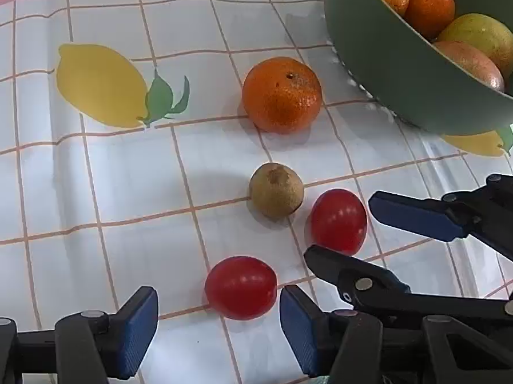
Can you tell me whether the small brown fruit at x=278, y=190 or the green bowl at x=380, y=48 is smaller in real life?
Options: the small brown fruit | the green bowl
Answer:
the small brown fruit
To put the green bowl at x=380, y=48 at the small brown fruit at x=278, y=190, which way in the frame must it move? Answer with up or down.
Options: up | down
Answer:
down
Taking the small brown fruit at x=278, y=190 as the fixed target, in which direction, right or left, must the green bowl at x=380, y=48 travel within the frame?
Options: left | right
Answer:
left
